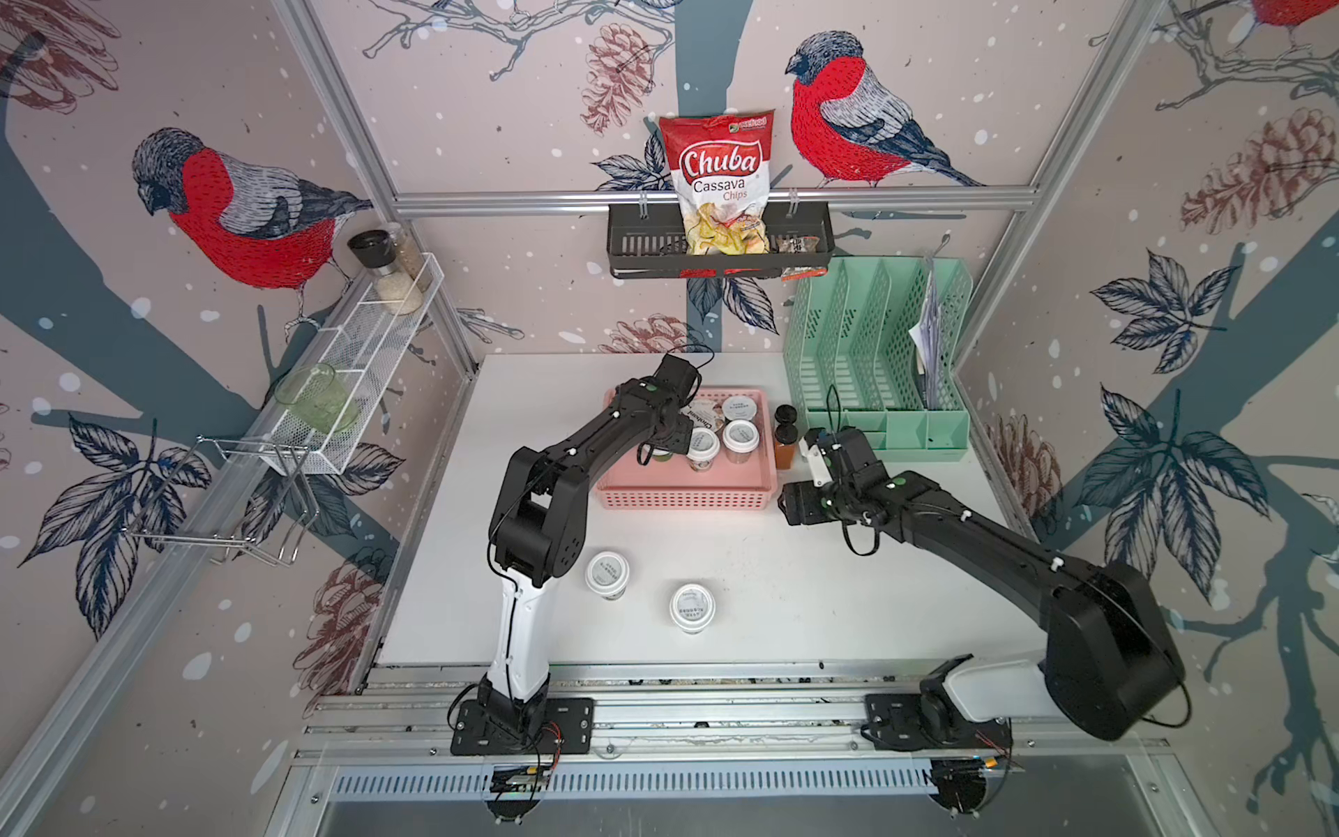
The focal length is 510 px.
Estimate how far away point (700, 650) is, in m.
0.83
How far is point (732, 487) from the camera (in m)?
1.01
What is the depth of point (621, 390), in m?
0.72
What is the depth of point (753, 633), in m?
0.84
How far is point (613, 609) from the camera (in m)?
0.86
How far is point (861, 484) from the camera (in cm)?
67.1
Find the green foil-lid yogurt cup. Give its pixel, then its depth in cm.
(736, 408), 106.3 cm
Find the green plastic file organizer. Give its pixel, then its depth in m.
(867, 343), 1.141 m
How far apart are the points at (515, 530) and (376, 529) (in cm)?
54.7
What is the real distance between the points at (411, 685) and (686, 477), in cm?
58.2
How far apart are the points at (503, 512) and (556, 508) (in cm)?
6.9
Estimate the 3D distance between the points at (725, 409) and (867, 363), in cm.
34.3
